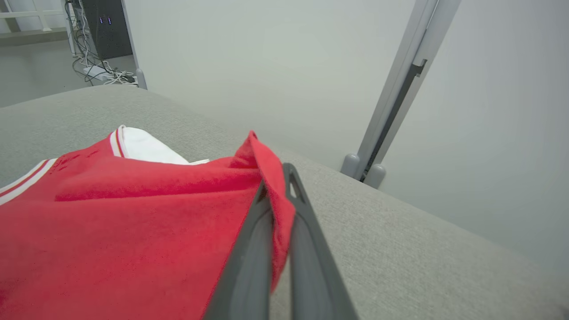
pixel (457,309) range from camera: 18.0 centimeters.
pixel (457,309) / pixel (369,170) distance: 41.4 centimeters.
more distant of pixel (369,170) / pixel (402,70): Pixel (369,170).
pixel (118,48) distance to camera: 168.4 centimeters.
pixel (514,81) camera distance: 35.2 centimeters.
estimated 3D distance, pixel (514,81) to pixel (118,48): 229.3 centimeters.
